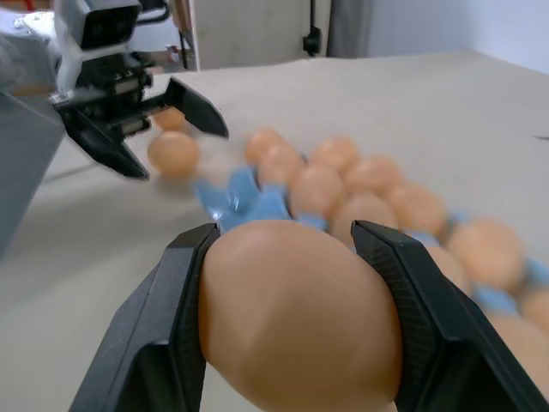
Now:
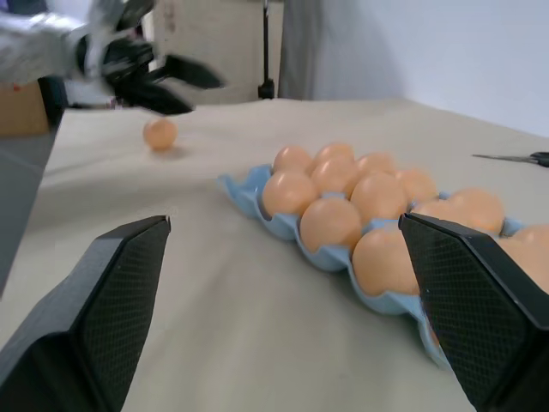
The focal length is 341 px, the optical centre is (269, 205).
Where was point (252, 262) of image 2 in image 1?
hidden
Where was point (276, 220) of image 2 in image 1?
hidden
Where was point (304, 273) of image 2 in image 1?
hidden
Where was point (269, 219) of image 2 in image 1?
hidden
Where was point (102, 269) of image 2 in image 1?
on the gripper
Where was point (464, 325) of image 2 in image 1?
on the gripper
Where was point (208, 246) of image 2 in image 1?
hidden
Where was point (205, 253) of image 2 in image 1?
hidden
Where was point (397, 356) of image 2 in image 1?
out of view
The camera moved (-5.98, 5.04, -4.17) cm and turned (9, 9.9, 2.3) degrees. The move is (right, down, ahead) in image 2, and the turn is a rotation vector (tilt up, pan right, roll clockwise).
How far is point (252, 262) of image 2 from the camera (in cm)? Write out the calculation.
In image 1: hidden, so can't triangulate
Estimated depth ≈ 24.3 cm
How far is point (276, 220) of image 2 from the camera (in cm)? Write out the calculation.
In image 1: hidden, so can't triangulate
Estimated depth ≈ 24.4 cm
